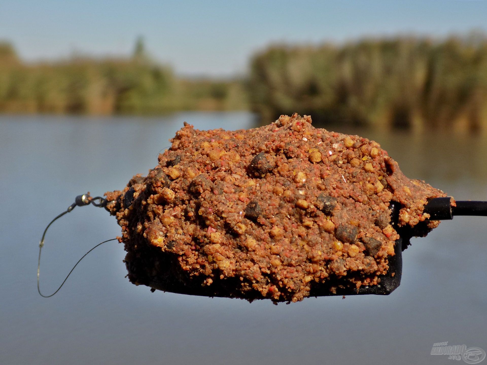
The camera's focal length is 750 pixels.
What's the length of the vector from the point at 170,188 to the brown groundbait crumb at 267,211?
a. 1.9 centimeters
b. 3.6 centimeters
a
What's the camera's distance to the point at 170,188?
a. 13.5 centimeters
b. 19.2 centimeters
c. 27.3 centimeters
a
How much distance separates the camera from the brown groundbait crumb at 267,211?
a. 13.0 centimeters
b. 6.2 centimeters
a
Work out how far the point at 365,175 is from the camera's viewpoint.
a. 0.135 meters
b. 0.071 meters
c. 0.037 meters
a
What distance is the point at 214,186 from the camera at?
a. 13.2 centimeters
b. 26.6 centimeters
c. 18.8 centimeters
a
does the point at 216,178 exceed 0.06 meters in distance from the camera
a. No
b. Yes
b
